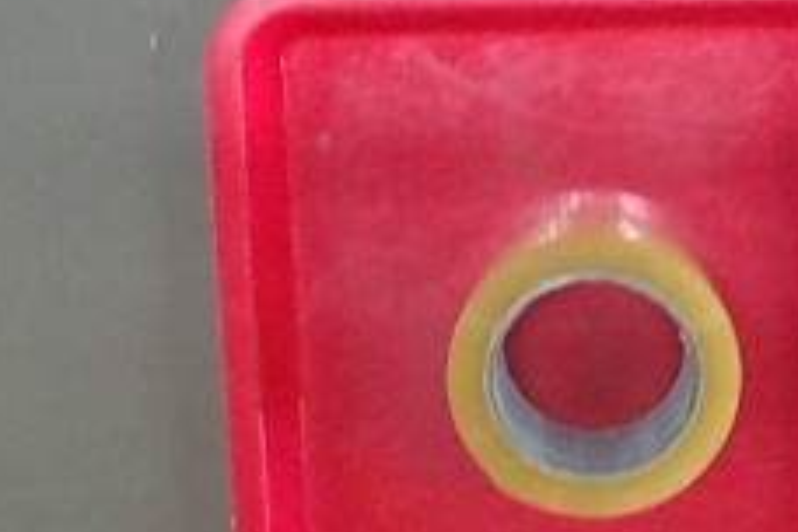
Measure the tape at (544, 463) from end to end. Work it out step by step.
True size ≈ 11.3 cm
Opposite edges: (490, 476), (698, 268)
Size in pixels = √((698 − 490)² + (476 − 268)²) = 294 px
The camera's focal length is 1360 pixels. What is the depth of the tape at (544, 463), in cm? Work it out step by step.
Distance from the camera = focal length × true size ÷ size in pixels = 1360 × 11.3 ÷ 294 = 52.3 cm
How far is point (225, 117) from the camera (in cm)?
52.0
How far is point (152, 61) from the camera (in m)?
0.55
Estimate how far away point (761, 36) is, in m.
0.55
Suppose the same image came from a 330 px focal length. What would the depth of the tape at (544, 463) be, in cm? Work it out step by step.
Distance from the camera = focal length × true size ÷ size in pixels = 330 × 11.3 ÷ 294 = 12.7 cm
